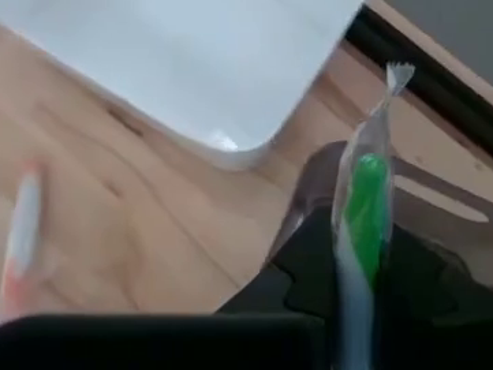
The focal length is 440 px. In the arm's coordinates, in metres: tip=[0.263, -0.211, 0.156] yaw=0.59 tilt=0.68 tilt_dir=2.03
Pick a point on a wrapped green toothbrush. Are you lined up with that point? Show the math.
Wrapped green toothbrush: pixel (363, 215)
Where the gripper would land if lowered vertically: (292, 267)
Error right in the image ≈ -0.001 m
Error up in the image ≈ -0.001 m
Image right, in the arm's axes = (cos(yaw), sin(yaw)) = (cos(0.59), sin(0.59)) = (0.831, 0.556)
Image up, in the arm's axes = (-sin(yaw), cos(yaw)) = (-0.556, 0.831)
Move = error right × image right + error up × image up = -0.001 × (0.831, 0.556) + (-0.001) × (-0.556, 0.831) = (0.000, -0.001) m
New position = tip + move = (0.263, -0.211) + (0.000, -0.001) = (0.263, -0.212) m
Distance to move = √(0.000² + (-0.001)²) = 0.001 m
Lined up (within 0.02 m)? 0.001 < 0.02, so yes
